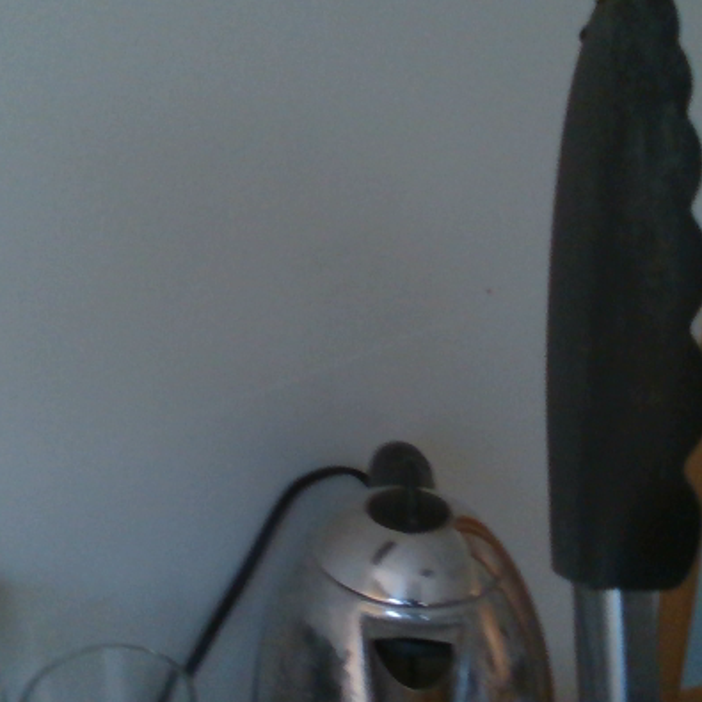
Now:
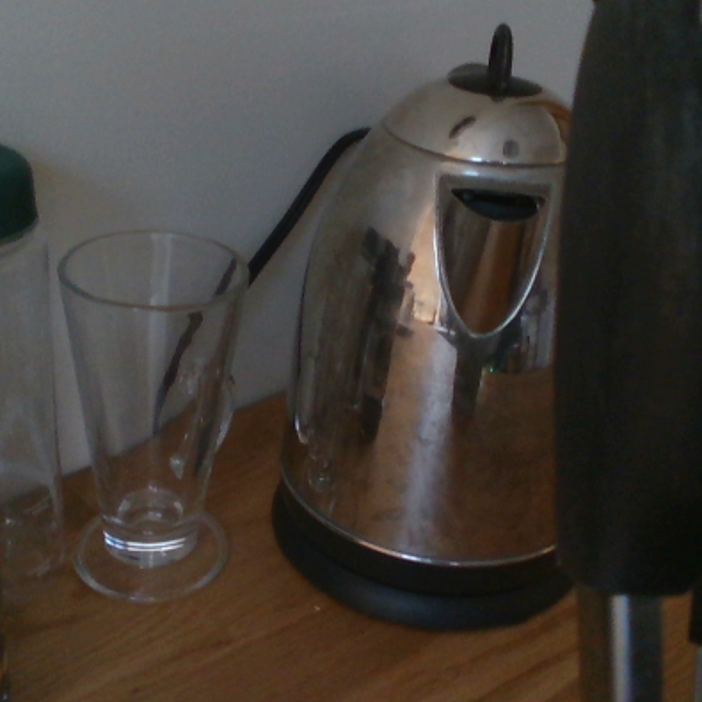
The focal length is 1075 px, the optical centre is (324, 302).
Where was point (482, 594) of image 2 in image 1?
out of view
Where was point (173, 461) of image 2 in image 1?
out of view
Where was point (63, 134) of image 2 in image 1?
[25, 565]
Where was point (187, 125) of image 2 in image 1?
[142, 531]
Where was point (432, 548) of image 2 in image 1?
out of view
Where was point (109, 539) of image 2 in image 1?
out of view
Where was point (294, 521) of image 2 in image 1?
out of view
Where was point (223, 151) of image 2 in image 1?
[177, 544]
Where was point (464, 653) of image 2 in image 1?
out of view
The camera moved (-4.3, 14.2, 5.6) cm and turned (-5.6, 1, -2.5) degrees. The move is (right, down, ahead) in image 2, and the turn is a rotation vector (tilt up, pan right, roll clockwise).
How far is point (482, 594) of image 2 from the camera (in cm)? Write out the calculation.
In image 1: out of view, so can't triangulate
Estimated depth ≈ 48.8 cm
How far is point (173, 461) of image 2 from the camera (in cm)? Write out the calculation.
In image 1: out of view, so can't triangulate
Estimated depth ≈ 46.8 cm
